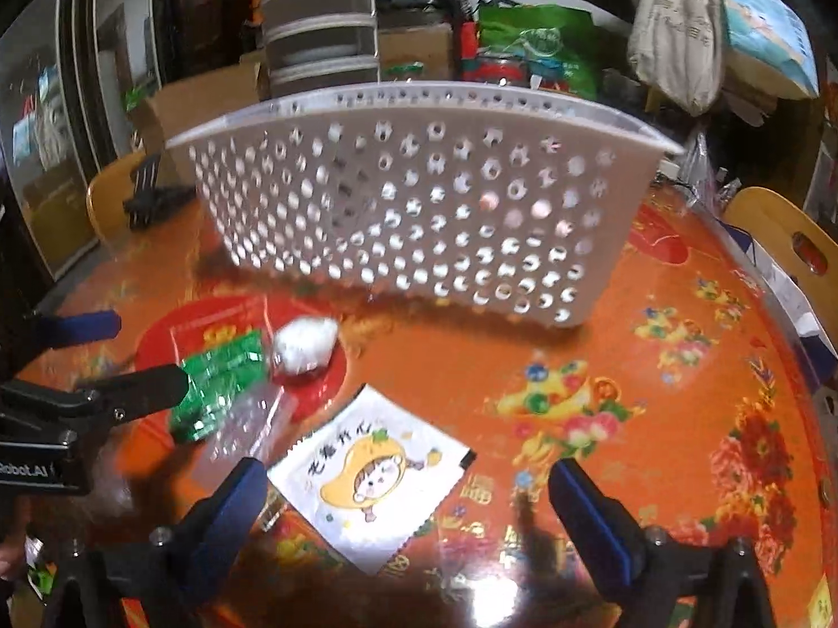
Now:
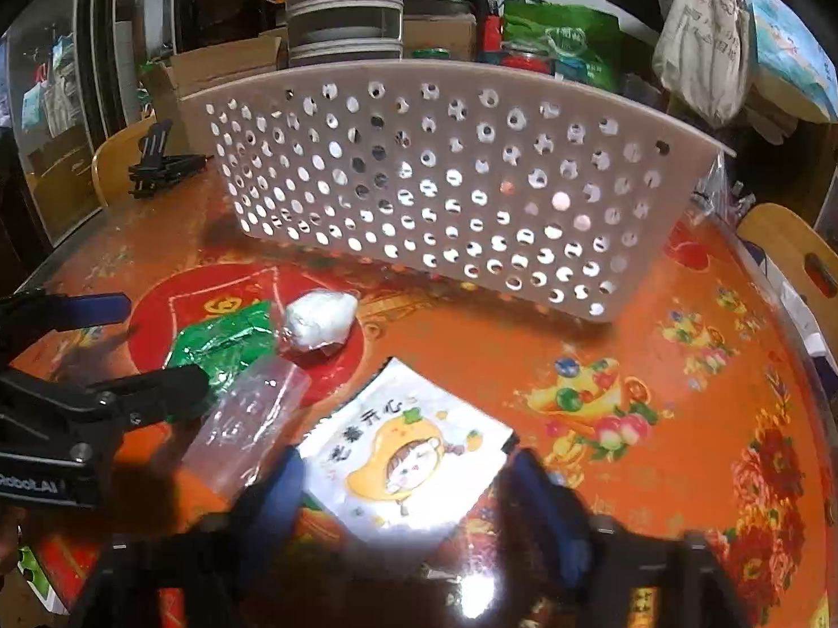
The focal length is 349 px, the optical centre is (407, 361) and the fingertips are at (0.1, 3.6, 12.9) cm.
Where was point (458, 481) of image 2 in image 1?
[418, 492]
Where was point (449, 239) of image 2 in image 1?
[418, 261]
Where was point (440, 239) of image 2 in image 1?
[410, 262]
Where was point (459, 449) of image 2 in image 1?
[420, 464]
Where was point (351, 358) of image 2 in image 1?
[334, 378]
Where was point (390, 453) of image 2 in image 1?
[359, 468]
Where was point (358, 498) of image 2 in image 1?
[329, 506]
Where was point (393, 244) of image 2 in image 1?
[369, 270]
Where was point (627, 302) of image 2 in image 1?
[598, 304]
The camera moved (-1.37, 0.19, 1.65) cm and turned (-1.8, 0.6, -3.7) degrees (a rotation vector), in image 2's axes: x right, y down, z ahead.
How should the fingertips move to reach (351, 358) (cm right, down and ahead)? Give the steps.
Match in image 1: (334, 378)
Lens distortion: small
Without the rotation = (334, 378) rotated by (1.8, -0.6, 3.7) degrees = (330, 362)
Disparity in x = 330 - 351 = -21 px
Pixels from centre = 330 - 407 = -77 px
Depth = (focal length × move right - pixels from centre × move ahead) / disparity = (349 × (-1.37) - (-77) × 1.65) / (-21) = (-478.13 - (-127.05)) / (-21) = -351.08 / (-21) = 16.7 cm
Right of the camera = (x - centre x) × depth / focal length = (351 - 407) × 16.7 / 349 = -2.7 cm
Down from the camera = (y - centre y) × depth / focal length = (358 - 361) × 16.7 / 349 = -0.1 cm
Offset = (right, down, depth) - fingertips = (-2.7, -0.1, 16.7) - (0.1, 3.6, 12.9) = (-2.8, -3.7, 3.8) cm
Is that point where the fingertips would close? no
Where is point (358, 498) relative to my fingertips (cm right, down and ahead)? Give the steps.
Match in image 1: (329, 506)
Lens distortion: too large to triangulate
Depth by eye ≈ 11.6 cm
Right of the camera ≈ -1.7 cm
Down from the camera ≈ 4.9 cm
Offset = (right, down, depth) - fingertips = (-1.7, 4.9, 11.6) - (0.1, 3.6, 12.9) = (-1.8, 1.3, -1.3) cm
Is that point where the fingertips would close? yes
